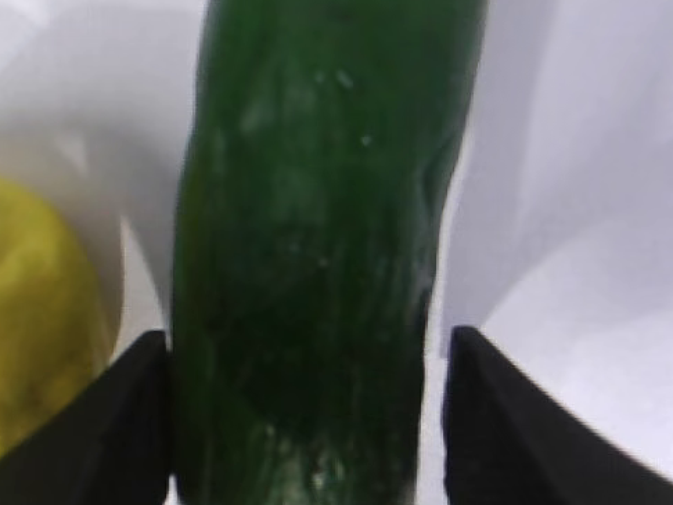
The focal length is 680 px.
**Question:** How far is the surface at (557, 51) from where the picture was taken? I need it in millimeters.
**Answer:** Around 109 millimeters.

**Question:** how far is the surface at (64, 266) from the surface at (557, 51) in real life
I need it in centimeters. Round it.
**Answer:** Around 8 centimeters.

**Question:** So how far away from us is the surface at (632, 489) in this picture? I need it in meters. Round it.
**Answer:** Around 0.07 meters.

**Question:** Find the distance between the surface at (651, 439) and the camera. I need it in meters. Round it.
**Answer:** Around 0.14 meters.

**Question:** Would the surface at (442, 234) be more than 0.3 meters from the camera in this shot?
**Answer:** No.

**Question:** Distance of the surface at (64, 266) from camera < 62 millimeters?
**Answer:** No.

